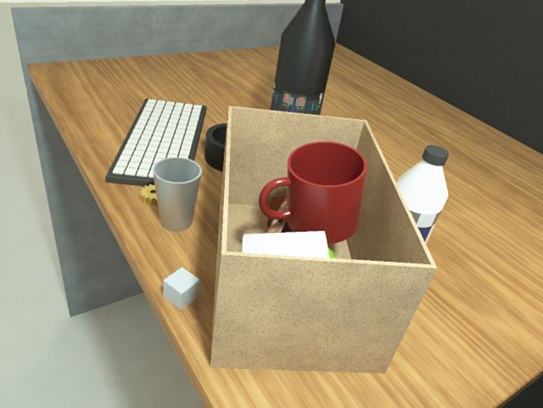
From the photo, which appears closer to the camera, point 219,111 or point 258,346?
point 258,346

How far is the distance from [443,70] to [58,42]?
96.6cm

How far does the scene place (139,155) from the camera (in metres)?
0.786

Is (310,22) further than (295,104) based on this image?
No

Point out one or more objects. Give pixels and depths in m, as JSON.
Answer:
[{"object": "cup", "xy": [175, 194], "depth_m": 0.619}, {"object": "block", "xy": [181, 288], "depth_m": 0.543}, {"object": "mug", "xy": [319, 200], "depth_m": 0.499}, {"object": "keyboard", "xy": [157, 140], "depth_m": 0.834}]

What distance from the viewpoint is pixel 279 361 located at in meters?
0.501

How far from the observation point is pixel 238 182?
0.712 meters

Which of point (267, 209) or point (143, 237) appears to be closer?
point (267, 209)

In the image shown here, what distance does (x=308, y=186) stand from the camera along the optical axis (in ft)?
1.618

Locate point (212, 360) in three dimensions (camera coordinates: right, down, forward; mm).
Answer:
(-64, 169, 493)

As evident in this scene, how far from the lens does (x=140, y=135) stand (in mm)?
842

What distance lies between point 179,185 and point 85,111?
1.404 feet

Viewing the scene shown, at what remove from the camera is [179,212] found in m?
0.644

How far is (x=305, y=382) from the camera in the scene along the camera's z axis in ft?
1.649

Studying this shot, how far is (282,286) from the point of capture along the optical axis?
1.407 feet

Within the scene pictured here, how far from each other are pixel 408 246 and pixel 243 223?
290 millimetres

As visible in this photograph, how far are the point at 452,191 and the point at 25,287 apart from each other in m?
1.504

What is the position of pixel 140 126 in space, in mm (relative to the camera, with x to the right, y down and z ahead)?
(-249, -147, 867)
